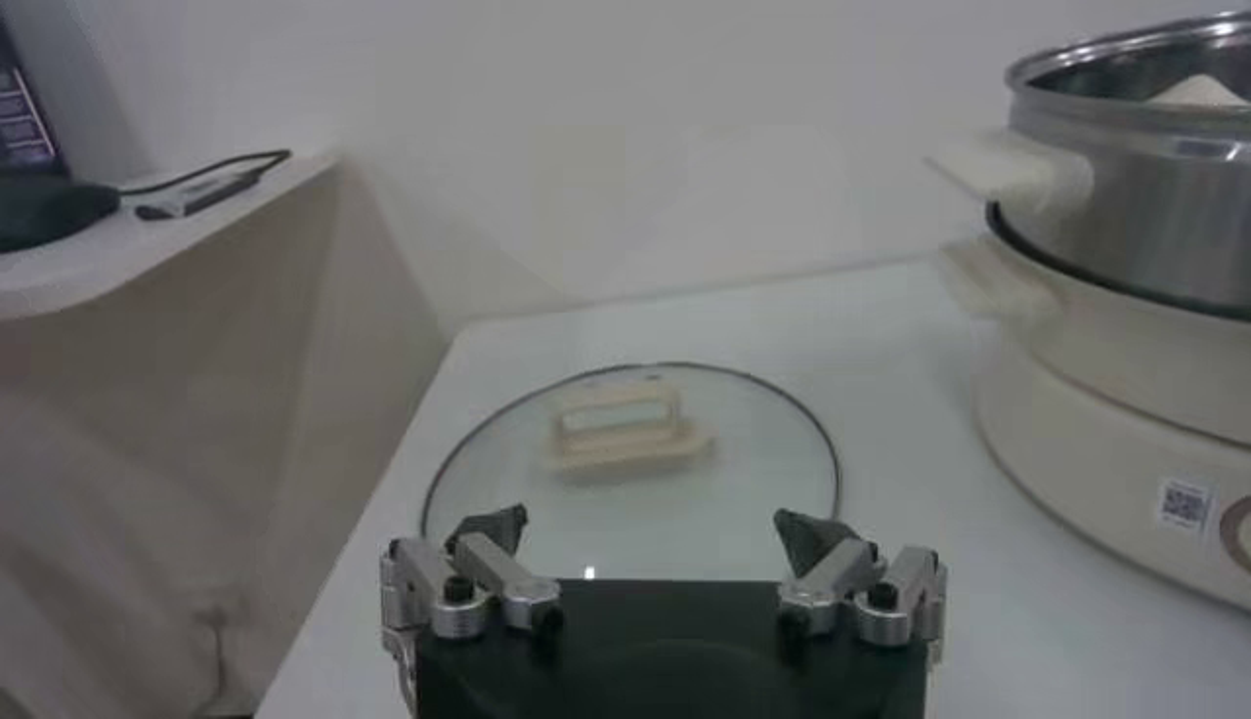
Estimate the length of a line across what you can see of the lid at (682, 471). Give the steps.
True span: about 28.1 cm
Edge pixels: (443, 468), (838, 474)
Apparent span = sqrt((838 - 443)^2 + (474 - 468)^2) = 395 px
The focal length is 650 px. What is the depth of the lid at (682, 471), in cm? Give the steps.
Depth = focal length * true span / apparent span = 650 * 28.1 / 395 = 46.2 cm
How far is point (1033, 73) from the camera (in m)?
0.353
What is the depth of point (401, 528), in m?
0.433
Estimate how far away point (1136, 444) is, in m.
0.285
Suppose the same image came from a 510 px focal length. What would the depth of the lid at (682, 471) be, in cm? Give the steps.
Depth = focal length * true span / apparent span = 510 * 28.1 / 395 = 36.3 cm
